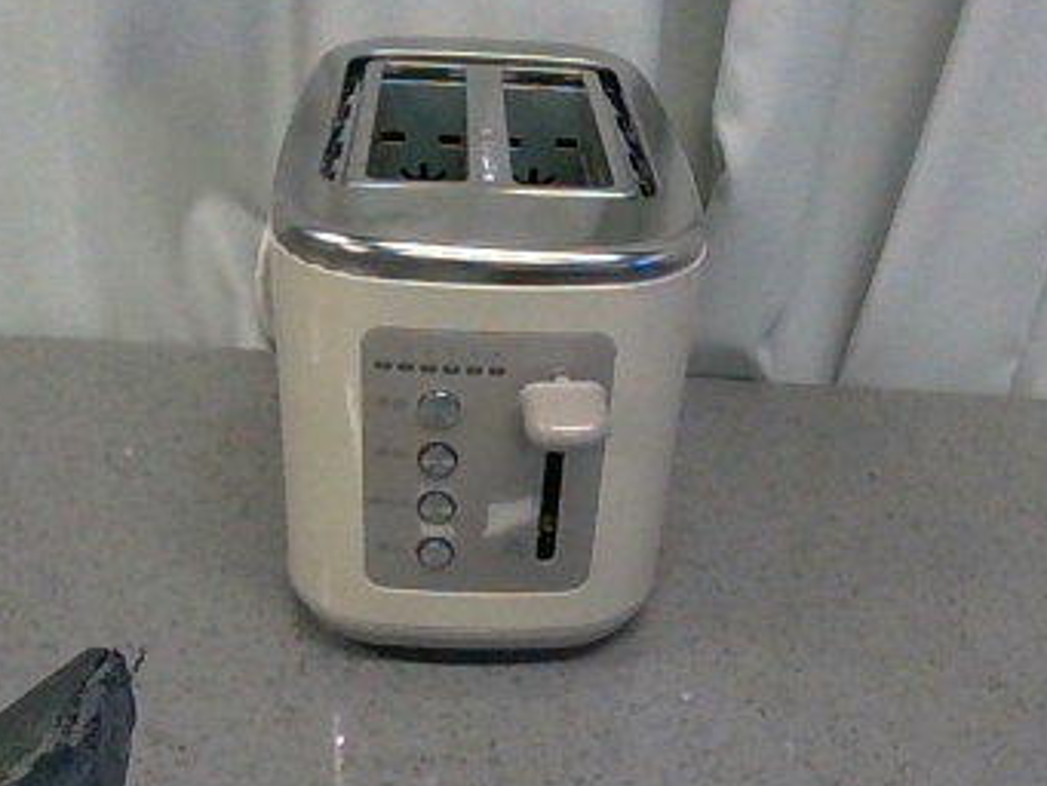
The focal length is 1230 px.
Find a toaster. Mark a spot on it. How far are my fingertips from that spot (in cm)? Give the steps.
Where the fingertips would meet: pixel (638, 692), depth ~ 10.2 cm
Toaster: pixel (486, 244), depth ~ 38.9 cm
Forward = object depth - fingertip depth = 38.9 - 10.2 = 28.7 cm
Right of the fingertips ~ -1.9 cm
Down from the fingertips ~ -9.0 cm
Total distance = sqrt(forward**2 + right**2 + down**2) = sqrt(28.7**2 + (-1.9)**2 + (-9.0)**2) = 30.1 cm
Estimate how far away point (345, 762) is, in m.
0.446
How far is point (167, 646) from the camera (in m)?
0.494
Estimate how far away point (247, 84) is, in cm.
64.4
